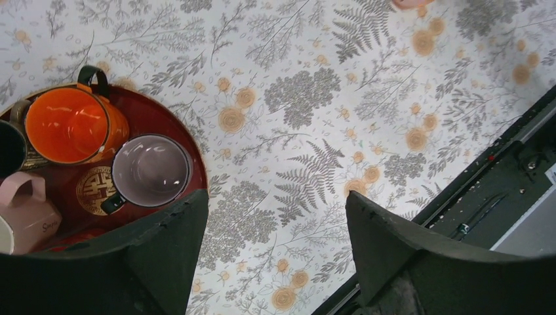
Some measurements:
If I'm facing the camera, should I look to my left or right of the dark mug at [19, 157] to find the mauve cup?
left
Suppose a gust pushed the dark mug at [19, 157] leftward in the camera's view. Would that bring it nearer to the mauve cup side to side?
no
If a crop mistakenly cut the orange mug at [76, 125] out of the photo, which half was kept, left or right?
right
Suppose the pale pink mug at [29, 216] gets flicked horizontally so it crosses the whole picture before leaving. Does it go left or right?
right
Scrolling through this picture from its lower end, which of the pale pink mug at [29, 216] or the orange mug at [76, 125] do you come across first?
the pale pink mug
